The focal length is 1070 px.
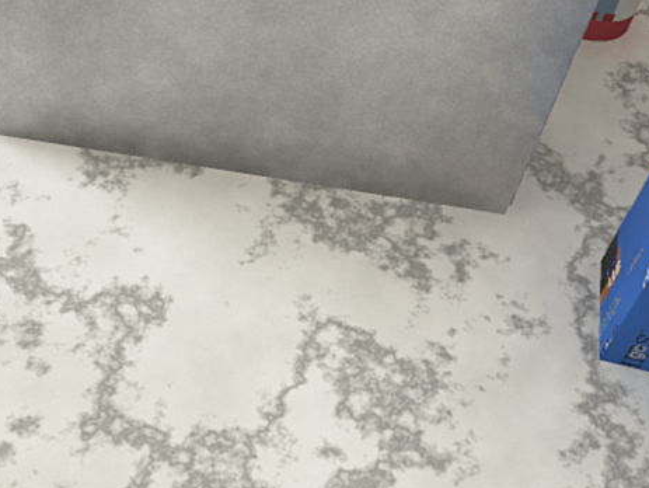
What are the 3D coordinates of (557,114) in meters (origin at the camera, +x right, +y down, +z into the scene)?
(0.129, -0.072, 0.592)

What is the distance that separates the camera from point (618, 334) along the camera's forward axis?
0.47m

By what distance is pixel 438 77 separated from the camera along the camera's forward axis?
473 millimetres

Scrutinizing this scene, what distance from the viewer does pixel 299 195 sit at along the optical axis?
1.712 feet

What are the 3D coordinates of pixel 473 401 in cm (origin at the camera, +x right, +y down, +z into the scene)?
(6.4, 6.8, 45.8)

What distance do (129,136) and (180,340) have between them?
11.2 centimetres

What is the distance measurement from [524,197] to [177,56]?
0.19 metres

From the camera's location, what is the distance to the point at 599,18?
62.9cm

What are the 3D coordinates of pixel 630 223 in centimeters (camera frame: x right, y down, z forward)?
(14.0, -0.9, 48.7)

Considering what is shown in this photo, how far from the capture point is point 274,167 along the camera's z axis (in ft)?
1.71

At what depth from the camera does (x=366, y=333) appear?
0.47 meters

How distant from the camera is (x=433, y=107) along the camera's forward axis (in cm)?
48.6

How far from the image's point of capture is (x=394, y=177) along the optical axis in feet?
1.71

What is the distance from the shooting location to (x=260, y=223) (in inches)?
19.92
